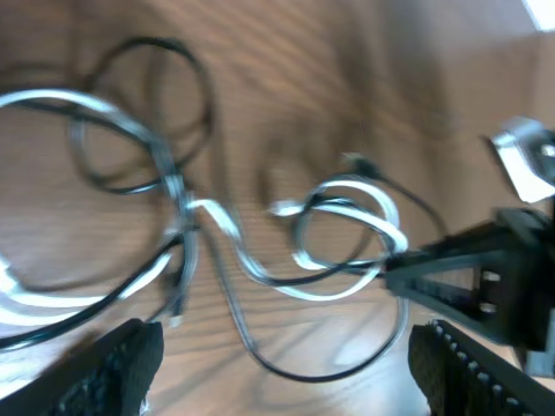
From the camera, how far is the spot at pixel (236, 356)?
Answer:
Approximately 26.6 cm.
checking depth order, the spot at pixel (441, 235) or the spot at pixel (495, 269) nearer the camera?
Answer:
The spot at pixel (495, 269).
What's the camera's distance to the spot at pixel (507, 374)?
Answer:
Approximately 6.5 cm.
